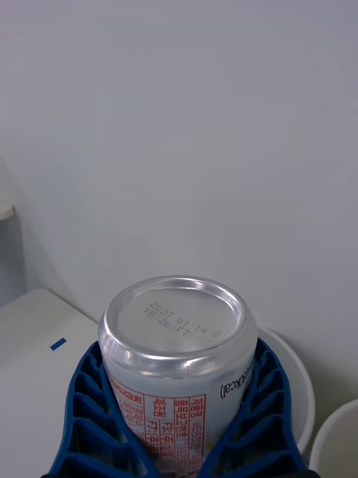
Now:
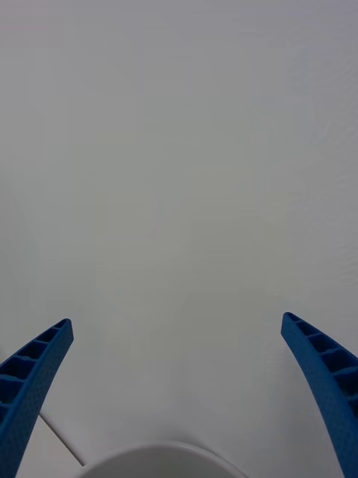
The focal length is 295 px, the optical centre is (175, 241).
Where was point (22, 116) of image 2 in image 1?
[68, 97]
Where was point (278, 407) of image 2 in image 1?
[278, 273]
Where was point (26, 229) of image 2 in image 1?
[81, 186]
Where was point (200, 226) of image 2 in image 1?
[217, 163]
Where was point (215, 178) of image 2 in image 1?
[224, 129]
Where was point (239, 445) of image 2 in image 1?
[257, 306]
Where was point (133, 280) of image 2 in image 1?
[173, 209]
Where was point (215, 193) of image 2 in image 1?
[225, 140]
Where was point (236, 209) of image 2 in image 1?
[239, 148]
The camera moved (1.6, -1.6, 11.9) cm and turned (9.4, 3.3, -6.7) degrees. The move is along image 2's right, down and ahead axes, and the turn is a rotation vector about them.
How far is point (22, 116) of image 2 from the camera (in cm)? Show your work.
Match in image 1: (68, 97)
Lens distortion: too large to triangulate
Depth ≈ 33.7 cm
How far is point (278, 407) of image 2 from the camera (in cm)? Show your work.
Match in image 1: (278, 273)
Lens distortion: small
Without the rotation = (278, 273) rotated by (-9.4, -3.3, 6.7) degrees = (255, 333)
Parallax in y = 333 − 407 = -74 px
Pixels from centre = 333 − 241 = 92 px
Depth = (focal length × move down − pixels from centre × move ahead) / parallax = (295 × (-1.6) − 92 × 11.9) / (-74) = (-472 − 1094.8) / (-74) = -1566.8 / (-74) = 21.2 cm
